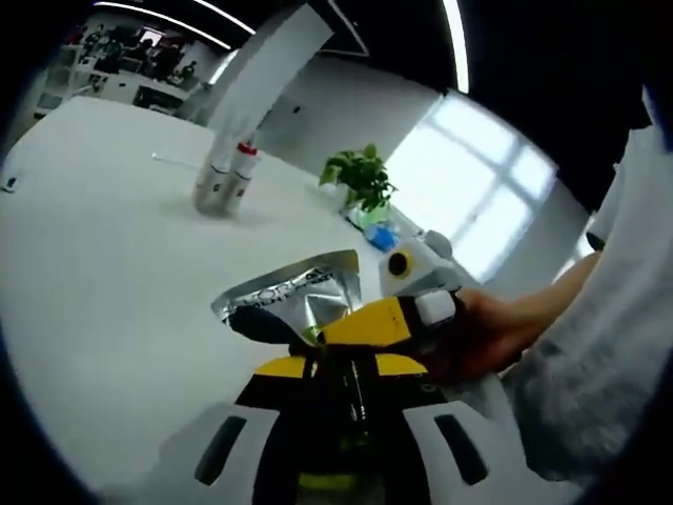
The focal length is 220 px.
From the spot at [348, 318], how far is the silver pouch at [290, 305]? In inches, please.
I'd say 1.3 in.
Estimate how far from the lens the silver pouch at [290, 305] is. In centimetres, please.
Depth: 12.1 cm.
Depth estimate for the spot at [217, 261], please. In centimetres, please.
Roughly 27.5 cm from the viewpoint.
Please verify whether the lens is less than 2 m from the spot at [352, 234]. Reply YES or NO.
YES
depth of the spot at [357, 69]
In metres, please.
It's about 2.517 m away.
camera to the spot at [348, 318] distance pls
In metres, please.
Roughly 0.109 m.
